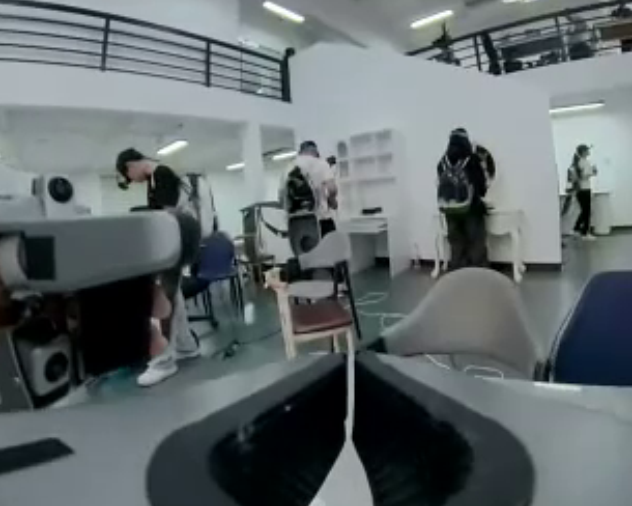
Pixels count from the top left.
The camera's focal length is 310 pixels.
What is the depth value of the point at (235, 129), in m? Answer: Approx. 4.66 m.
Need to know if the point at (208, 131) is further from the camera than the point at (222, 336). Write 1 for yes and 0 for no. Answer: 1
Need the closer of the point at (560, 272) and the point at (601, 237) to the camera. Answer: The point at (560, 272).
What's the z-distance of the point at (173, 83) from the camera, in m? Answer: Approx. 3.60 m.
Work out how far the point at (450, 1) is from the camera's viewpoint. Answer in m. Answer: Approx. 5.57 m.
